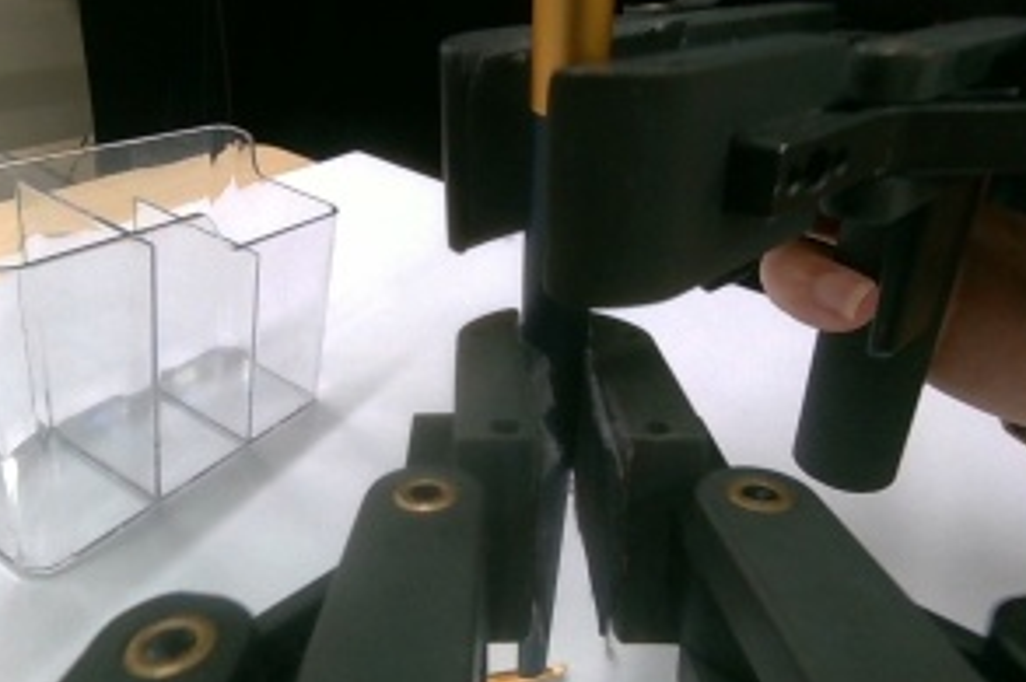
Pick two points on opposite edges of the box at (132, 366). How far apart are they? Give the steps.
Physical size ≈ 11.5 cm
Endpoints: (80, 150), (164, 497)
Size in the image = sqrt((164 - 80)^2 + (497 - 150)^2) = 357 px
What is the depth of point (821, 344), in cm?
17.3
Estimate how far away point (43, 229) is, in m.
0.229
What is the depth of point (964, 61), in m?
0.092
